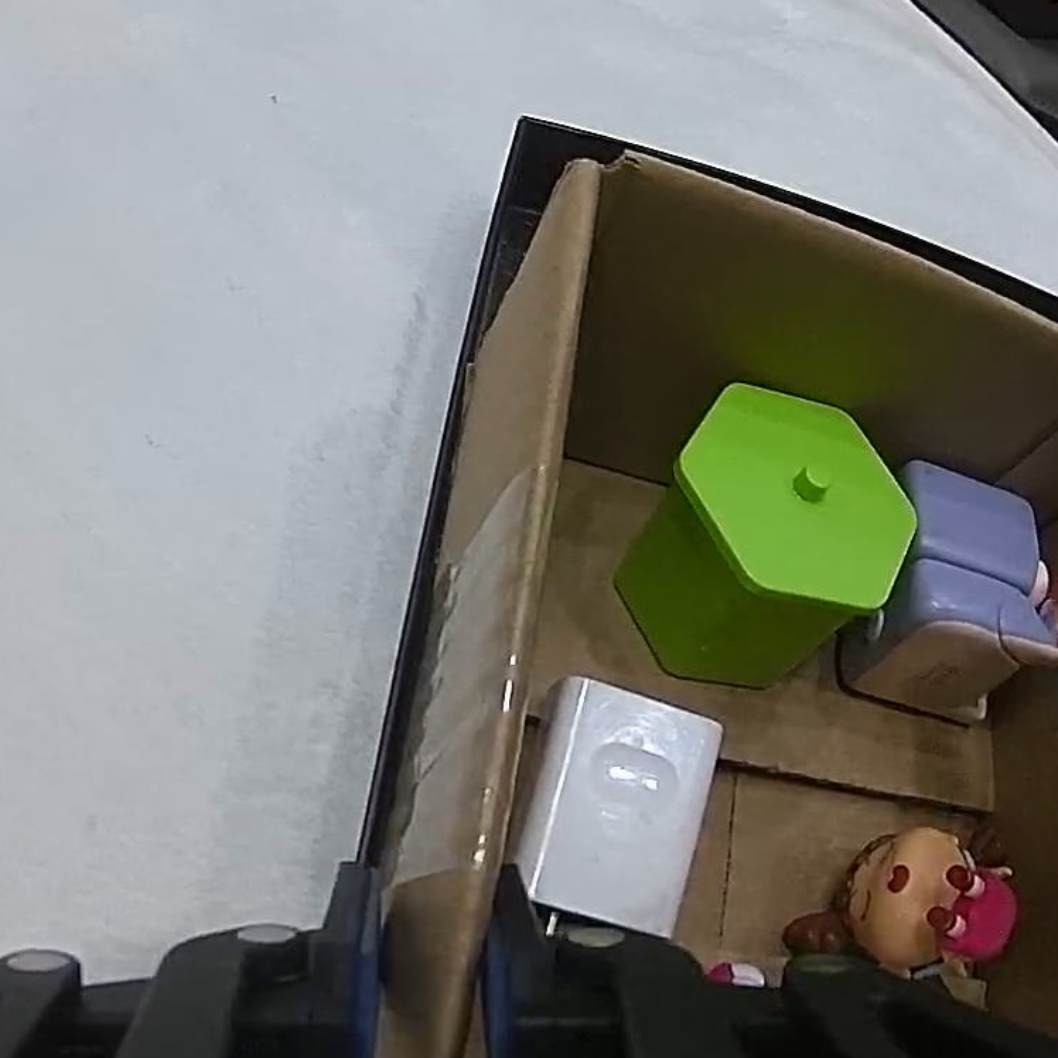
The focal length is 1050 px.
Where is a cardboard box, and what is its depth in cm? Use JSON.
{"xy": [659, 286], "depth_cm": 19.3}
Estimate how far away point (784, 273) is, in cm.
18.5
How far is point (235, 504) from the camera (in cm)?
24.1
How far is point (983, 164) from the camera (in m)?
0.347
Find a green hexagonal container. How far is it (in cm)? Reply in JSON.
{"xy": [778, 535], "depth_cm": 19.5}
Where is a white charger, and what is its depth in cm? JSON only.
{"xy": [604, 835], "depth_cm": 19.4}
